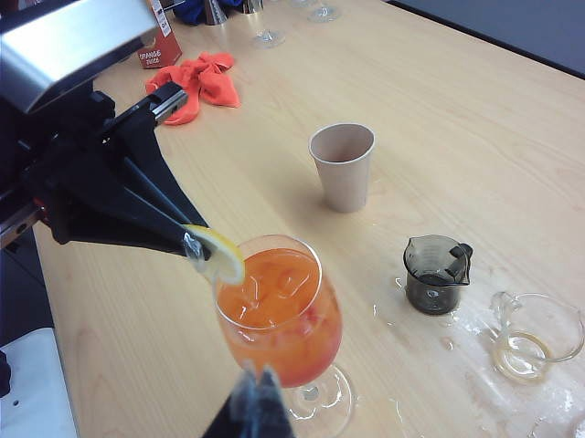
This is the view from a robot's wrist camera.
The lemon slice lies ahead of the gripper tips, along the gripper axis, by 5 inches.
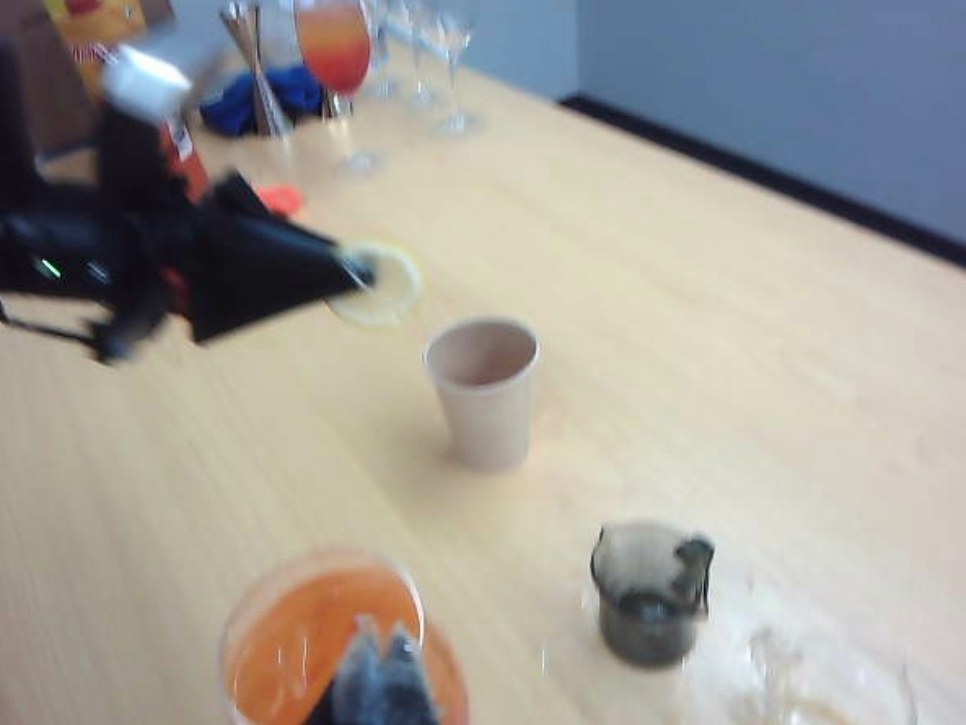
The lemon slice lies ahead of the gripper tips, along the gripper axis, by 10 inches.
